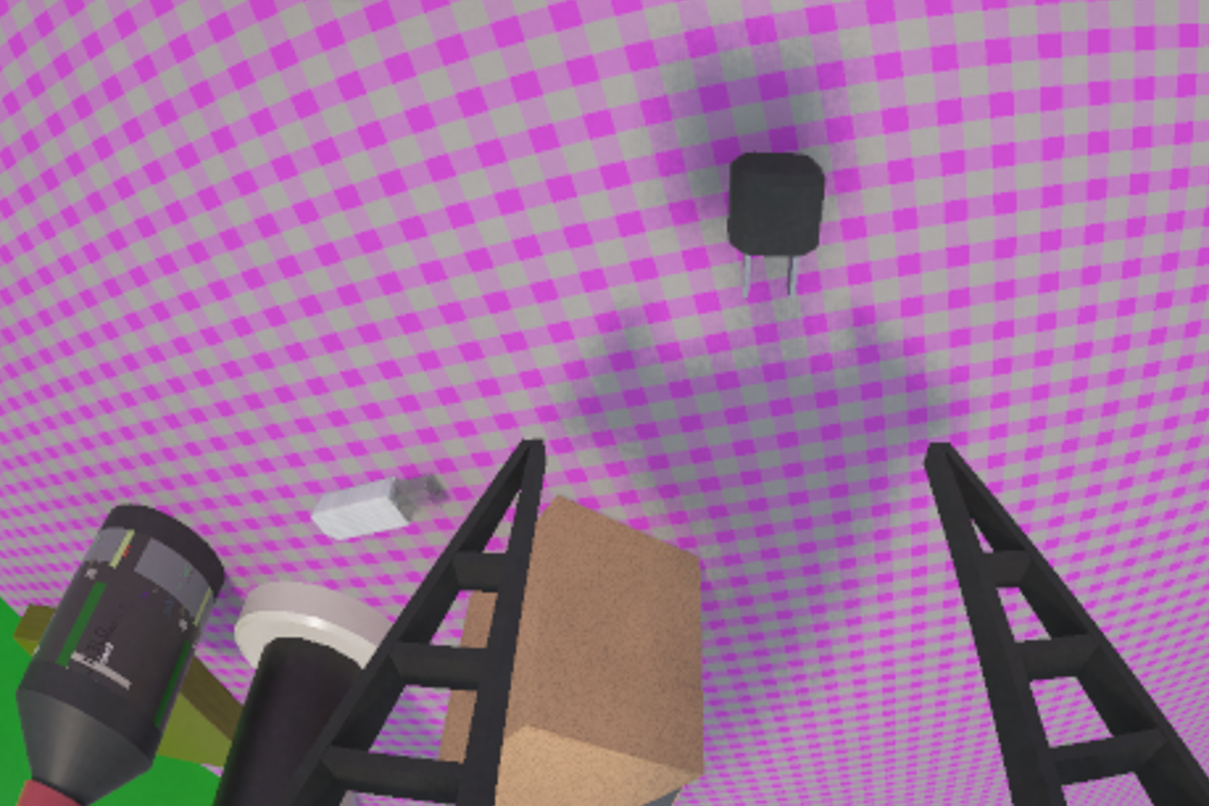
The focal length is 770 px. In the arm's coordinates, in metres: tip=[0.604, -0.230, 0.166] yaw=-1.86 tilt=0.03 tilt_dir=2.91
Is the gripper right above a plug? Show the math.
Plug: pixel (775, 209)
Spot straight below the gripper: (712, 164)
Error right in the image ≈ 0.015 m
Error up in the image ≈ -0.004 m
Image right, in the arm's axes = (cos(yaw), sin(yaw)) = (cos(-1.86), sin(-1.86)) = (-0.285, -0.958)
Image up, in the arm's axes = (-sin(yaw), cos(yaw)) = (0.958, -0.285)
Move = error right × image right + error up × image up = 0.015 × (-0.285, -0.958) + (-0.004) × (0.958, -0.285) = (-0.008, -0.013) m
Goal = tip + move = (0.604, -0.230) + (-0.008, -0.013) = (0.596, -0.243) m
Distance to move = √((-0.008)² + (-0.013)²) = 0.015 m
Lined up (within 0.02 m)? 0.015 < 0.02, so yes
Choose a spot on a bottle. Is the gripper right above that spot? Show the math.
Bottle: pixel (111, 662)
Spot straight below the gripper: (712, 164)
Error right in the image ≈ -0.230 m
Error up in the image ≈ -0.155 m
Image right, in the arm's axes = (cos(yaw), sin(yaw)) = (cos(-1.86), sin(-1.86)) = (-0.285, -0.958)
Image up, in the arm's axes = (-sin(yaw), cos(yaw)) = (0.958, -0.285)
Move = error right × image right + error up × image up = -0.230 × (-0.285, -0.958) + (-0.155) × (0.958, -0.285) = (-0.083, 0.265) m
Goal = tip + move = (0.604, -0.230) + (-0.083, 0.265) = (0.521, 0.035) m
Distance to move = √((-0.083)² + 0.265²) = 0.278 m
Lined up (within 0.02 m)? 0.278 ≥ 0.02, so no
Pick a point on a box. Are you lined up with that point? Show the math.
Box: pixel (593, 675)
Spot straight below the gripper: (712, 164)
Error right in the image ≈ -0.033 m
Error up in the image ≈ -0.137 m
Image right, in the arm's axes = (cos(yaw), sin(yaw)) = (cos(-1.86), sin(-1.86)) = (-0.285, -0.958)
Image up, in the arm's axes = (-sin(yaw), cos(yaw)) = (0.958, -0.285)
Move = error right × image right + error up × image up = -0.033 × (-0.285, -0.958) + (-0.137) × (0.958, -0.285) = (-0.122, 0.071) m
Goal = tip + move = (0.604, -0.230) + (-0.122, 0.071) = (0.482, -0.159) m
Distance to move = √((-0.122)² + 0.071²) = 0.141 m
Lined up (within 0.02 m)? 0.141 ≥ 0.02, so no
